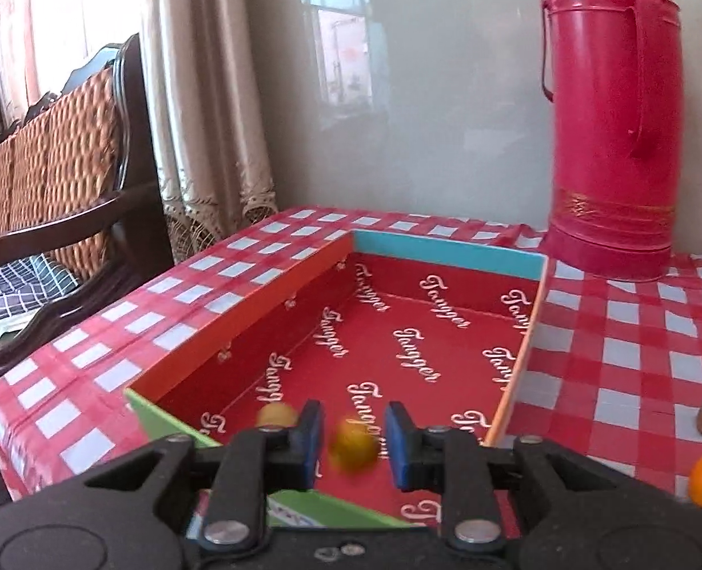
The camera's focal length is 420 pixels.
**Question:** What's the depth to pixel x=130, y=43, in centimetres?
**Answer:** Pixel x=130, y=43 sits about 64.6 cm away.

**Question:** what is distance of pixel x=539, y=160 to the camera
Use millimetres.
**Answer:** About 494 mm.

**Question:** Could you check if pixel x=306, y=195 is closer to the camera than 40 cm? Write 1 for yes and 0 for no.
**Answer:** 0

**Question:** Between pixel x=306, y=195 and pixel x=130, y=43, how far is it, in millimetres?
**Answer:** Somewhere around 477 mm.

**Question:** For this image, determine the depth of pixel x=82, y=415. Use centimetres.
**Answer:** It's 25.2 cm away.

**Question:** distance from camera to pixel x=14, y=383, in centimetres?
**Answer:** Looks like 28.8 cm.

